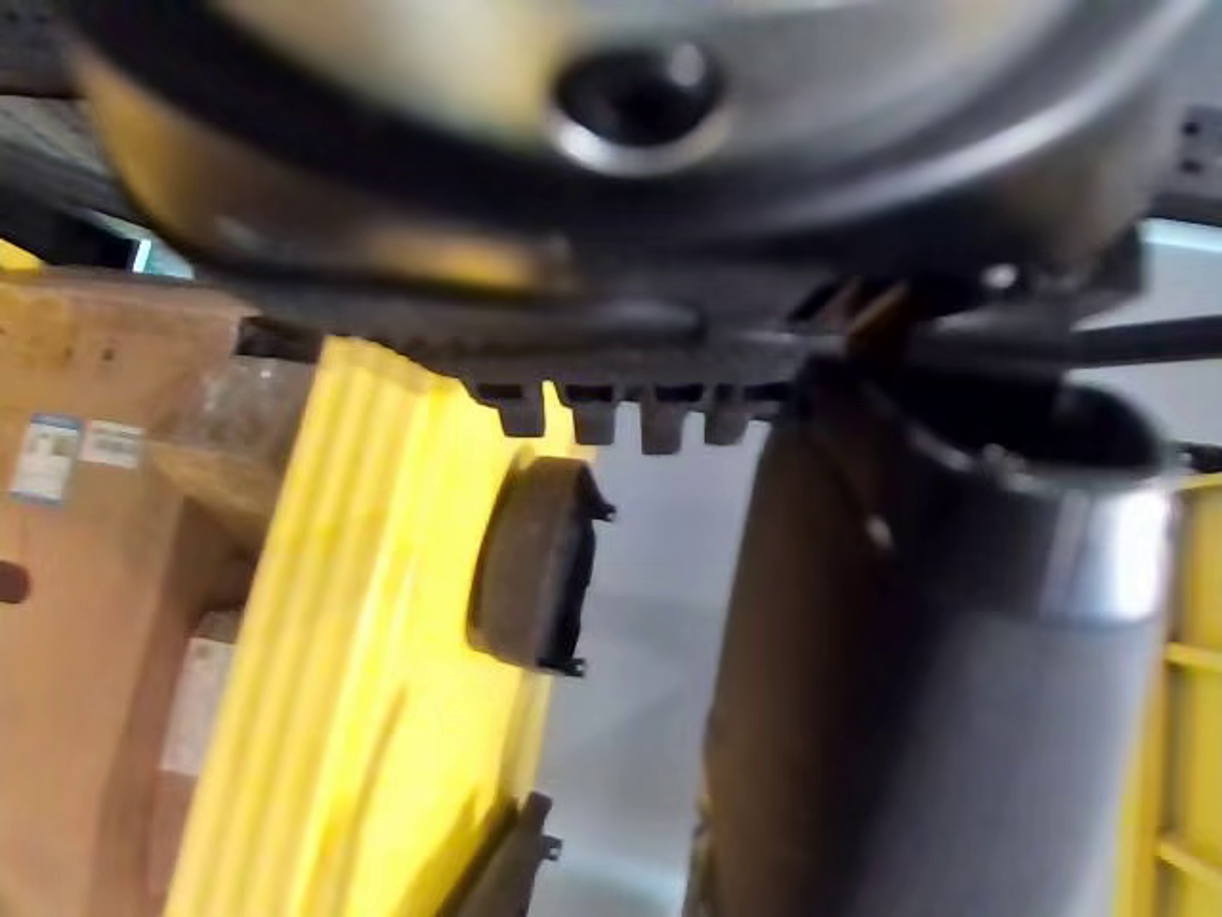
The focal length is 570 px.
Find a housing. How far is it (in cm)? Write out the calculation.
Position in the image: (533, 566)
Endpoints: (520, 666), (560, 457)
Apparent size = sqrt((560 - 520)**2 + (666 - 457)**2) = 213 px
Physical size ~ 12.7 cm
Depth = focal length * physical size / apparent size = 570 * 12.7 / 213 = 34.0 cm
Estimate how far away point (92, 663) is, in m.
0.402
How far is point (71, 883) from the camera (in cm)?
40.1
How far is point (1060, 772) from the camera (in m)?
0.044
